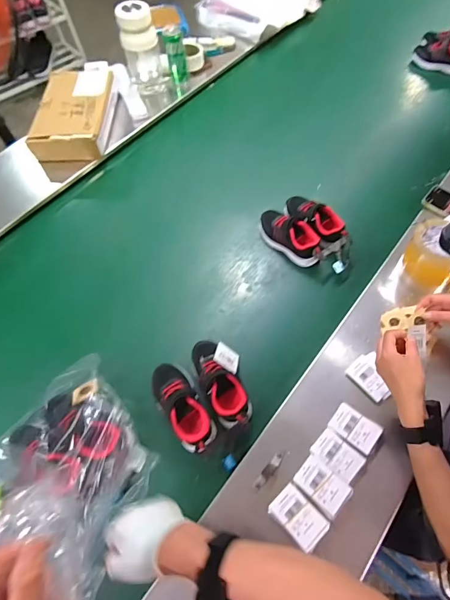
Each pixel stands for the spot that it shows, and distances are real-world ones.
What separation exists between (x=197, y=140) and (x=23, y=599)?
1.106 meters

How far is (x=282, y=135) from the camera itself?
114.9 cm

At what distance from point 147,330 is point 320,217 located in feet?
1.473

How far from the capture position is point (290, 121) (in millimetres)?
1147

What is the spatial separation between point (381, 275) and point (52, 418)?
690mm

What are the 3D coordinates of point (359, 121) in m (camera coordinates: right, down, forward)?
(0.406, -0.534, 1.085)

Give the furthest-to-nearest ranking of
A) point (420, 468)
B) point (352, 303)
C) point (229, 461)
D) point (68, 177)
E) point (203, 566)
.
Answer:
point (68, 177) > point (352, 303) > point (229, 461) > point (420, 468) > point (203, 566)

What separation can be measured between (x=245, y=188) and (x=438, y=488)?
93.3 cm

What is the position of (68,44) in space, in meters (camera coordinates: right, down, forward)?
(-0.849, -1.404, 2.124)

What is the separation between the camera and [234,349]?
76.2 centimetres

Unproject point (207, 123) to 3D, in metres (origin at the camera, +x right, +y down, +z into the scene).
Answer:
(-0.048, -0.539, 1.148)

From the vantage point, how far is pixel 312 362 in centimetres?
70.0

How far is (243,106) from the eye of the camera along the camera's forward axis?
1160 mm

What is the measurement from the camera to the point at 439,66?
1092mm

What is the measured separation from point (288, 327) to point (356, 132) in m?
0.686

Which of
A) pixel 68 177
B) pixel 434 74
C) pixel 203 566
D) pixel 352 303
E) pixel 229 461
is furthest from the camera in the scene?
pixel 434 74

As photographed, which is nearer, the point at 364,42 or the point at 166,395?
the point at 166,395

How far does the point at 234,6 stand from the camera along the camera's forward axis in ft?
3.946

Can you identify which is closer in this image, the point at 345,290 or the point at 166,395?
the point at 166,395

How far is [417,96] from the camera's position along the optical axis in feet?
3.502

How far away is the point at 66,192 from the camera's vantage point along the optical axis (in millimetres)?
990

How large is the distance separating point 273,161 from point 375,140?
306 millimetres

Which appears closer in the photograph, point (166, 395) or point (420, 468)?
point (420, 468)
